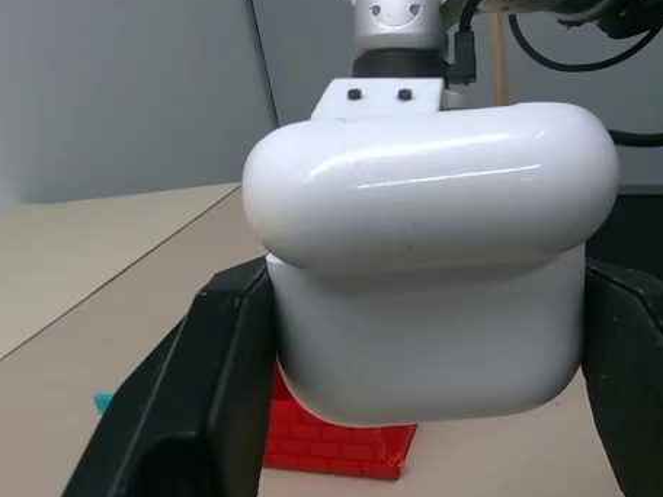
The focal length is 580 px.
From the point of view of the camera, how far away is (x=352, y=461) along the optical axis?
21.7 cm

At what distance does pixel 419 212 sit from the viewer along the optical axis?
72mm

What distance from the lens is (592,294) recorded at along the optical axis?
83mm

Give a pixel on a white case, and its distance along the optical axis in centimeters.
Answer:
(428, 275), 8.2 centimeters

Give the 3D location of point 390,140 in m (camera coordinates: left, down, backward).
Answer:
(-0.008, -0.014, -0.074)

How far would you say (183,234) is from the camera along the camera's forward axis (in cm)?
54.8

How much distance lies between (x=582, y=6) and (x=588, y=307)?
273mm

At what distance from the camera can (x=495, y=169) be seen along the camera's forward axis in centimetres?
7.1

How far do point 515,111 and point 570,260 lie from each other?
23mm

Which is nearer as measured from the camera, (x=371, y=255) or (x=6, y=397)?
(x=371, y=255)

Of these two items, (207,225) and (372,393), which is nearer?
(372,393)

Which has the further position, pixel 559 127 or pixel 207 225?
pixel 207 225

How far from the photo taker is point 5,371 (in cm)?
35.8

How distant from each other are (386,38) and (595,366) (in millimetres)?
186

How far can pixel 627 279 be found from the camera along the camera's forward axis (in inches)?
3.03

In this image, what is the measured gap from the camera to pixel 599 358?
0.264 ft

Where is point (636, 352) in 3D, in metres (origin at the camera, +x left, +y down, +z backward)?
(-0.038, 0.013, -0.070)
